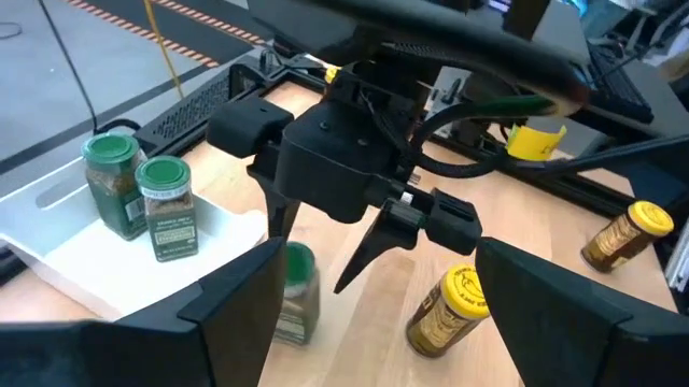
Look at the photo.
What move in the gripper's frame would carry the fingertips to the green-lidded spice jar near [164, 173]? Left: 0.171m; down: 0.029m; forward: 0.196m.
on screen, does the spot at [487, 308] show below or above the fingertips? Below.
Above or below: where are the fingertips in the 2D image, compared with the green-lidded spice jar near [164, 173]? Below.
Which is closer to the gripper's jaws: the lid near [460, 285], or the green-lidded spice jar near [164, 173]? The lid.
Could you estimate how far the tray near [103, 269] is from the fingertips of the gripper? Around 0.346m.
